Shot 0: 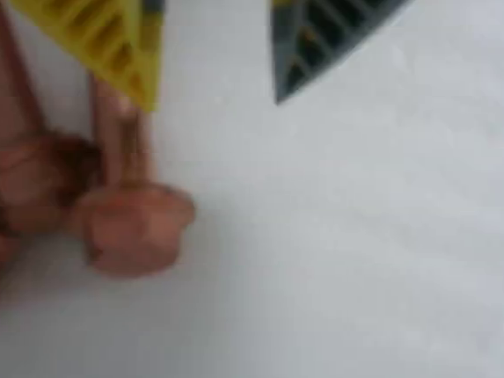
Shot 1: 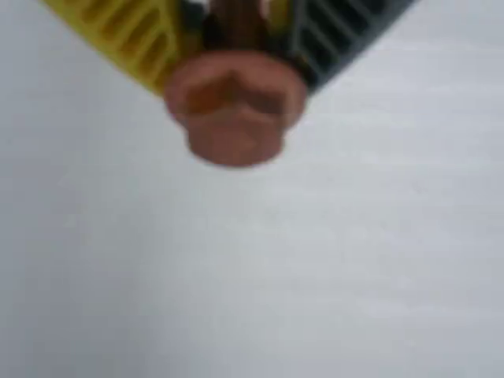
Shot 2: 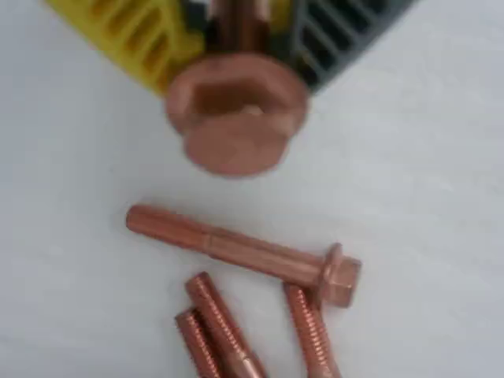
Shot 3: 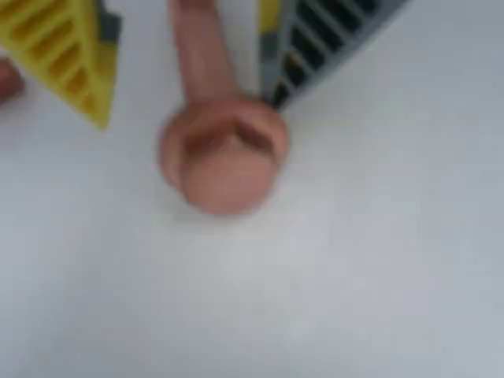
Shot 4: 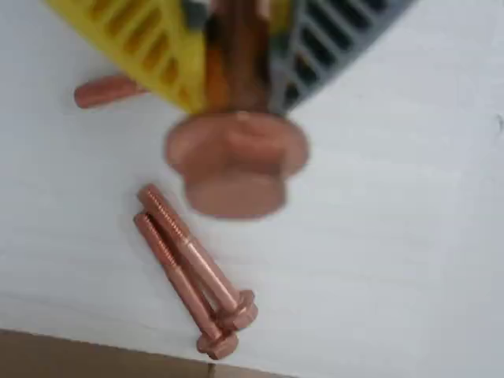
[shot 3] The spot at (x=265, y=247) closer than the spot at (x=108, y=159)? no
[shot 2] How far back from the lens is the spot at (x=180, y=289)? roughly 7.4 inches
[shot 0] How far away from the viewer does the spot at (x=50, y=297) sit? roughly 7.0 inches
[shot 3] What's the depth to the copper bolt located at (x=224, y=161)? roughly 3.8 inches
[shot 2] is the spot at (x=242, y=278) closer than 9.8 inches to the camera yes
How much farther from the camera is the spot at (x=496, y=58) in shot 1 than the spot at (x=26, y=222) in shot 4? 1.6 inches
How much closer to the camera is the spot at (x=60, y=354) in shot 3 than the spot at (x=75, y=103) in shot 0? 0.9 inches
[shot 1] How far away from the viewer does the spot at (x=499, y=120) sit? roughly 9.9 inches
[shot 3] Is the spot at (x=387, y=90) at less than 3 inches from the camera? no
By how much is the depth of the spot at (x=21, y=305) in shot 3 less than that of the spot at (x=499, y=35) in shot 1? 4.8 inches
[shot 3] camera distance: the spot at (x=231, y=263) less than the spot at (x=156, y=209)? no
